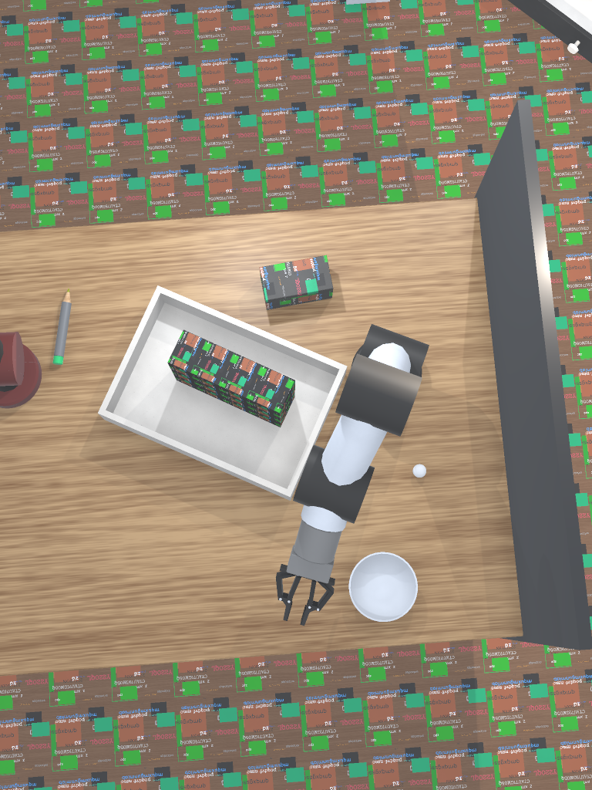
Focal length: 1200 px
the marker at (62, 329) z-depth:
2.26 m.
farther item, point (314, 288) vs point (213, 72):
Point (213, 72).
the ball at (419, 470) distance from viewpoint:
2.21 m.
